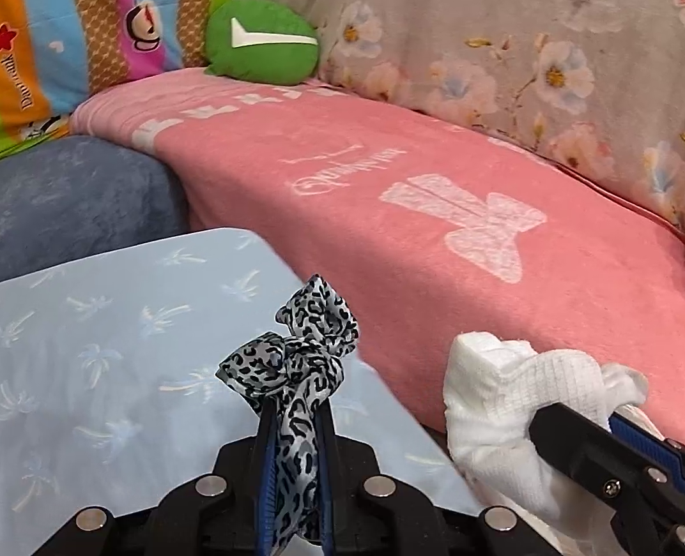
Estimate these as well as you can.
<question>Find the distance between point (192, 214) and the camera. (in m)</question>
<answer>About 0.712 m</answer>
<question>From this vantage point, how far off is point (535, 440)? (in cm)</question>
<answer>About 10.9 cm</answer>
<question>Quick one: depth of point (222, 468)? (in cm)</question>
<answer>About 8.3 cm</answer>
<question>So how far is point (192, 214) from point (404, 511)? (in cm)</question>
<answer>About 73.1 cm</answer>
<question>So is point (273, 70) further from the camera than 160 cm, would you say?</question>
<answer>No</answer>
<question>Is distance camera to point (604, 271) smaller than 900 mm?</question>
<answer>Yes</answer>
